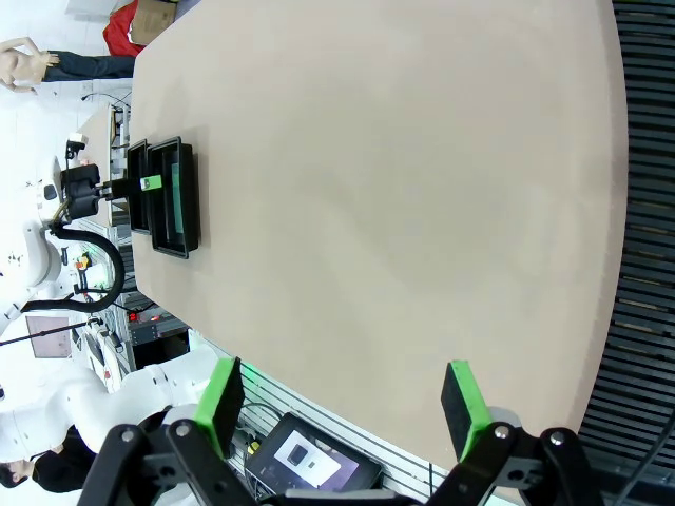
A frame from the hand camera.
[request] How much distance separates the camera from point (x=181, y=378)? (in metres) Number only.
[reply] 0.804
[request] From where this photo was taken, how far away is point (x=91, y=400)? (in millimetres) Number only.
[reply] 647
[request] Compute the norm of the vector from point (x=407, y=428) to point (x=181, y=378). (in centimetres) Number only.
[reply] 63.3
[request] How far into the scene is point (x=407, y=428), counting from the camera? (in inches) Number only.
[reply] 14.0
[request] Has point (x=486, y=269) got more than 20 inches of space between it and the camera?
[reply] Nope
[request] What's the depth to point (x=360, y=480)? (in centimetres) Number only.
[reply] 56.6
